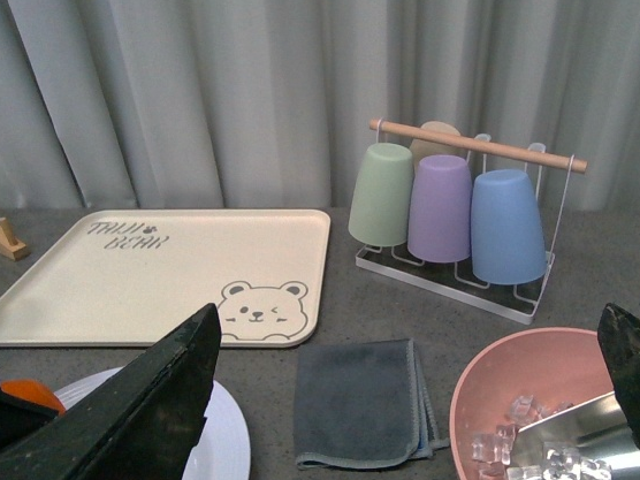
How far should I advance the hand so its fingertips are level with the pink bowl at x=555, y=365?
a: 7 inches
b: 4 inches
a
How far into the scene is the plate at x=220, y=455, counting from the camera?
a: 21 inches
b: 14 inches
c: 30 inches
b
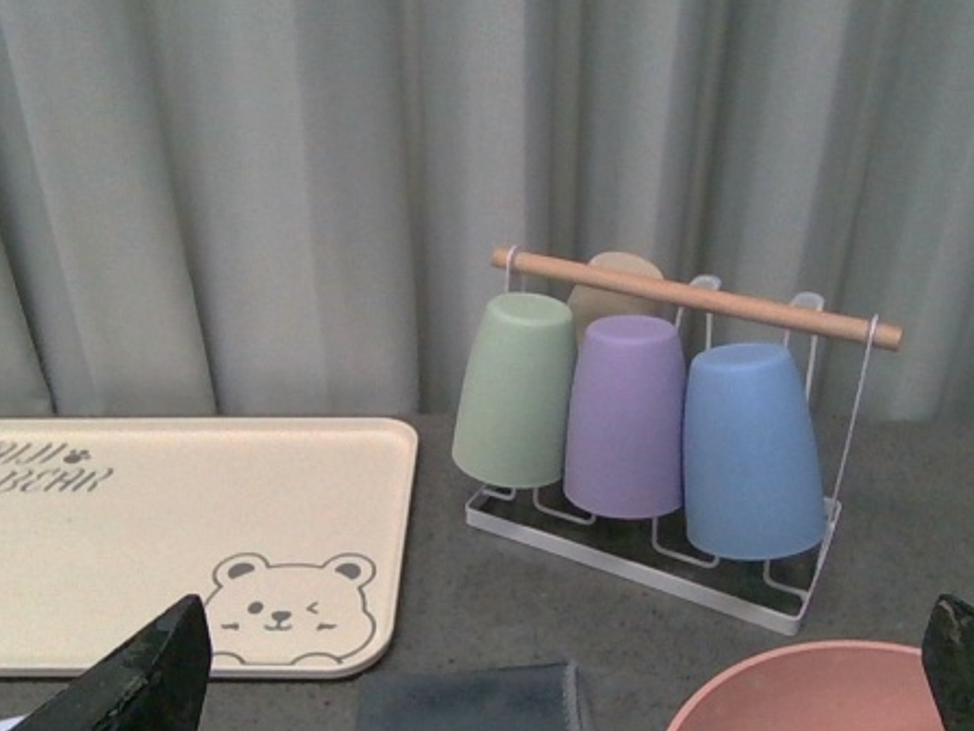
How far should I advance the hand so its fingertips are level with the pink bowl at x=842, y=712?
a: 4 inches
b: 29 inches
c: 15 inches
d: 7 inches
d
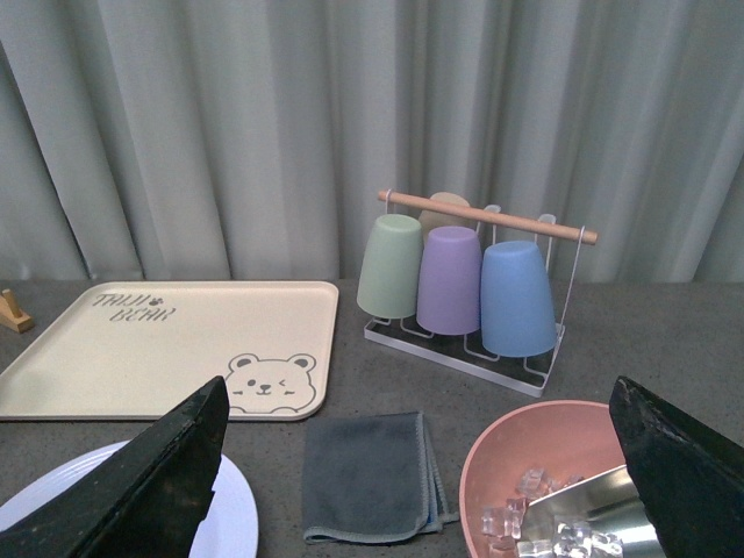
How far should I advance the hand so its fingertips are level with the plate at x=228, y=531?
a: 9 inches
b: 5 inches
b
